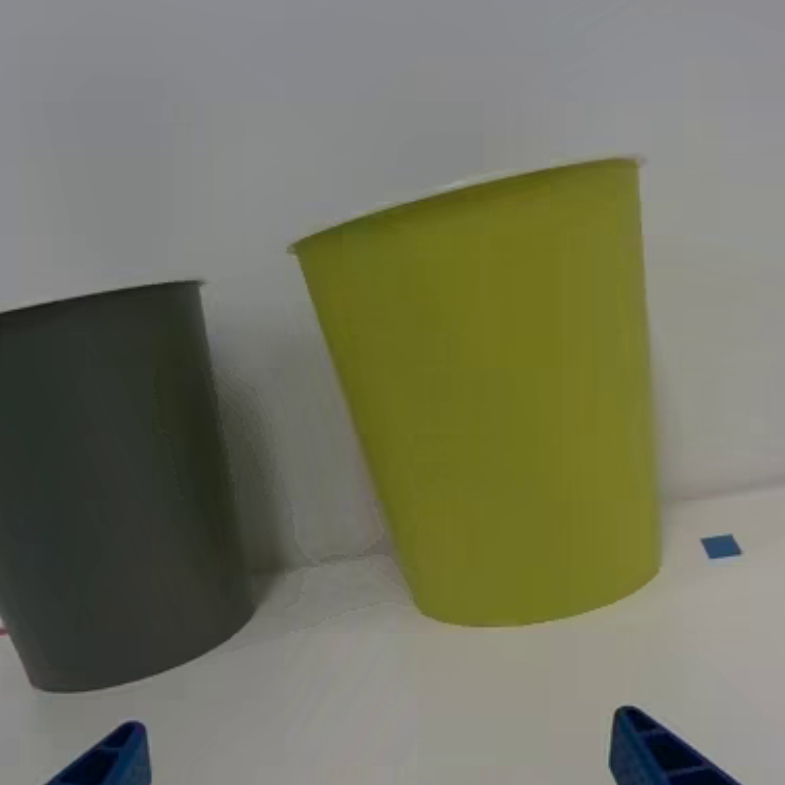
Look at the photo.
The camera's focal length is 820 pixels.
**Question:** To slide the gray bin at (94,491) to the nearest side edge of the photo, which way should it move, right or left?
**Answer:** left

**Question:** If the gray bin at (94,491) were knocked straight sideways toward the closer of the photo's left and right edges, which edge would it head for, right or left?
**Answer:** left

